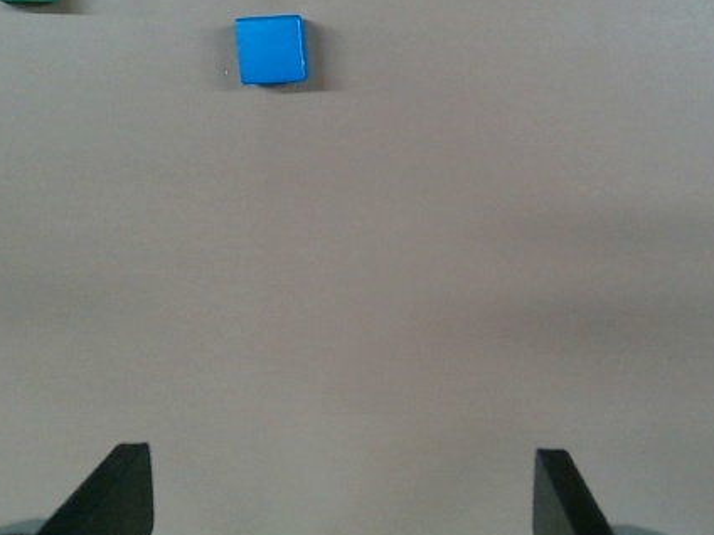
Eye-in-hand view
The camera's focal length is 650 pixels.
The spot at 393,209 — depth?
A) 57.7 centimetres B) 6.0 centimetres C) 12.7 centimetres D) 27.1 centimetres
A
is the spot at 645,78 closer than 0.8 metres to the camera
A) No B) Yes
B
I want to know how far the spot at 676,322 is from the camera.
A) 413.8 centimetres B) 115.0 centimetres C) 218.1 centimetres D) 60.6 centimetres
D
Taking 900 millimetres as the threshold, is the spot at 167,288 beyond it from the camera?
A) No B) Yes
A
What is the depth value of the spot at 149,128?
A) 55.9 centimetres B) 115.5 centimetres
A
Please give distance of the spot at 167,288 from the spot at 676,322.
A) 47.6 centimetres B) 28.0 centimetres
A
